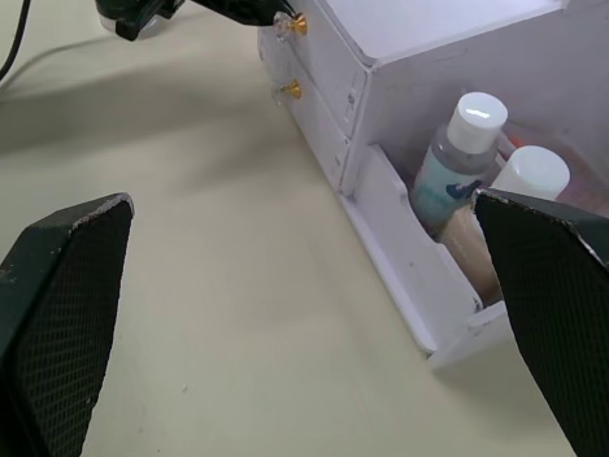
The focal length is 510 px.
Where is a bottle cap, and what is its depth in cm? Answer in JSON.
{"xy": [479, 120], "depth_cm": 23.2}
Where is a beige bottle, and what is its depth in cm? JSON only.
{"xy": [536, 173], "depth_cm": 20.9}
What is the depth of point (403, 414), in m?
0.262
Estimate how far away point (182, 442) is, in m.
0.252
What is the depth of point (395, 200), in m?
0.271
